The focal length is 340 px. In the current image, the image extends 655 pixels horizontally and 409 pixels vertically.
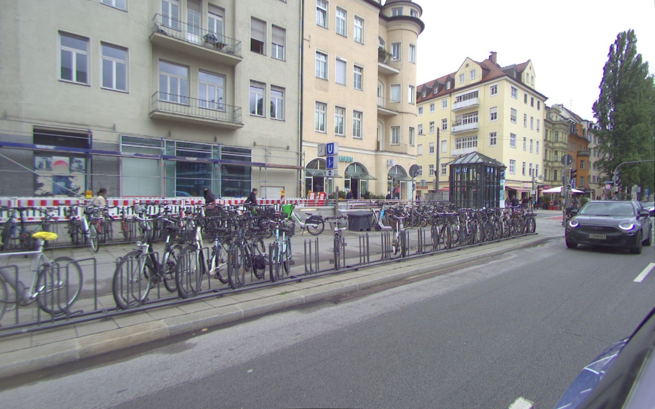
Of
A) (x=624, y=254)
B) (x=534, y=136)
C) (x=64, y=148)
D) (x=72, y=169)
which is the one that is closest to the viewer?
(x=624, y=254)

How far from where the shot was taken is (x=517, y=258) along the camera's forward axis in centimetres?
847

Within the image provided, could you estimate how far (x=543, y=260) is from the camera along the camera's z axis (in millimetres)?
8238

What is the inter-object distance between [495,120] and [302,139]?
35.4 meters

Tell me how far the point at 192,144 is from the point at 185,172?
6.02 ft

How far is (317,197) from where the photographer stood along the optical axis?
71.2 ft

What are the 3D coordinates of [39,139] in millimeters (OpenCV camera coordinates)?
(-14052, -2887, 16767)

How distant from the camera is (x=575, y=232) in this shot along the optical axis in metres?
10.3

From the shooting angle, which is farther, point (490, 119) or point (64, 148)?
point (490, 119)

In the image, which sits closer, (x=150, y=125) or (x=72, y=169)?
(x=72, y=169)

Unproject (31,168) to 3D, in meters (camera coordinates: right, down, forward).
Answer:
(-12.87, -1.36, 14.92)

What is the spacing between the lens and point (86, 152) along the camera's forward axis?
15489 mm

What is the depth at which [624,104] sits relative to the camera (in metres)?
57.5

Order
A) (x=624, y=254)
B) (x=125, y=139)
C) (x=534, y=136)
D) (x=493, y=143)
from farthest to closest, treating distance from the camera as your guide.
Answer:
1. (x=534, y=136)
2. (x=493, y=143)
3. (x=125, y=139)
4. (x=624, y=254)

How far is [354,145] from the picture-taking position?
27764mm

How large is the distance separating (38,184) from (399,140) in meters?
26.2

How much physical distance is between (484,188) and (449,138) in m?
36.9

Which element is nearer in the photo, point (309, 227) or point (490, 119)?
point (309, 227)

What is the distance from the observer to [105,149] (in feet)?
54.8

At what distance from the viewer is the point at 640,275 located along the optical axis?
660cm

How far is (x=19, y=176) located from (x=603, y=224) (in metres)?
21.9

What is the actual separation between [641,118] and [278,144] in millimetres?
68903

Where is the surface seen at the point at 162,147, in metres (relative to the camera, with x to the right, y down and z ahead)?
(-8.62, -2.73, 18.20)
